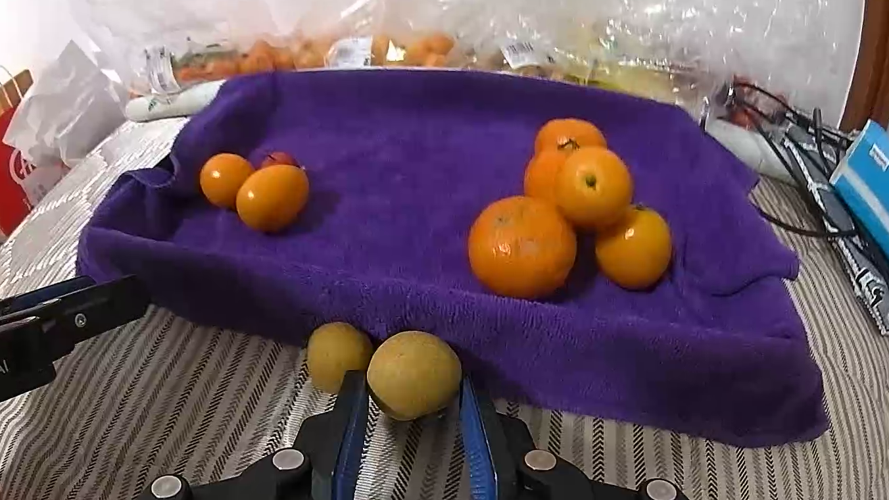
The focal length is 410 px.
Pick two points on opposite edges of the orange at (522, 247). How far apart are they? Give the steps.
Real size ~ 4.2 cm
Opposite edges: (467, 247), (576, 247)
Apparent size = 576 - 467 = 109 px
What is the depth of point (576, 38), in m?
0.26
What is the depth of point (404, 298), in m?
0.12
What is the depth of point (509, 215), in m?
0.15
